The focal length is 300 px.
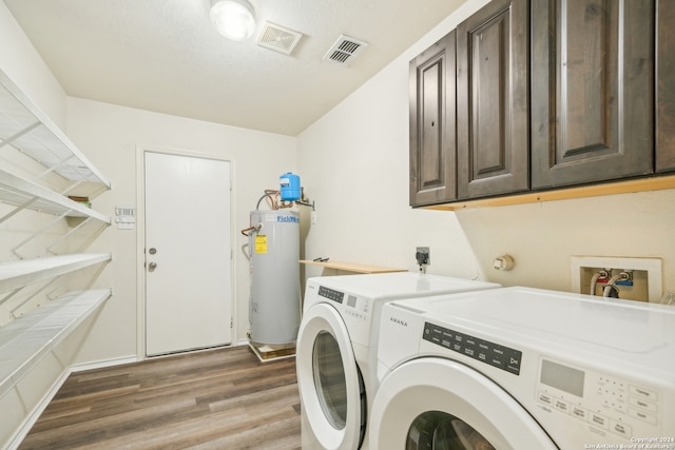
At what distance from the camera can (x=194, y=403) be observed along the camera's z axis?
213cm

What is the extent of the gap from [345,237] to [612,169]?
2077 millimetres

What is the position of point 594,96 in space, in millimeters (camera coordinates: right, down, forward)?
(731, -366, 843)

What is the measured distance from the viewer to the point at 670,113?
2.34 feet

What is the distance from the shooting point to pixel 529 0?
100cm

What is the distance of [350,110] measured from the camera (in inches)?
106

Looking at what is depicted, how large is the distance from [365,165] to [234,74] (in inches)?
49.2

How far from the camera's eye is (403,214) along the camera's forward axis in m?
2.06

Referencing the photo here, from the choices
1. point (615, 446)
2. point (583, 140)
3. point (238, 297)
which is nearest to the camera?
point (615, 446)

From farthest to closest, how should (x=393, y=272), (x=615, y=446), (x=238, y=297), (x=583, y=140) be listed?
(x=238, y=297) > (x=393, y=272) > (x=583, y=140) > (x=615, y=446)

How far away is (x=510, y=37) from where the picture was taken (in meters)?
1.05

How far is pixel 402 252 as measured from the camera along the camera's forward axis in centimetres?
207

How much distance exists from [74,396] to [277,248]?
190 cm

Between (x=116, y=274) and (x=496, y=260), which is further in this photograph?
(x=116, y=274)

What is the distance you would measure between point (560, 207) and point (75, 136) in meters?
3.71

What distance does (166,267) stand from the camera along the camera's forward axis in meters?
3.02

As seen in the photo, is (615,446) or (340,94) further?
(340,94)

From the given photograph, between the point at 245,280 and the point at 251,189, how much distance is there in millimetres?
1065

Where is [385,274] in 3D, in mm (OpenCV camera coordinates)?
(290, 300, 1791)

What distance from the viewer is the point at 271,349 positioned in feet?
9.62

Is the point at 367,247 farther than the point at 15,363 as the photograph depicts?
Yes

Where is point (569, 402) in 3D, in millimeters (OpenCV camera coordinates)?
(371, 284, 475)

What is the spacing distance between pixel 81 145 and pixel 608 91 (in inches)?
144
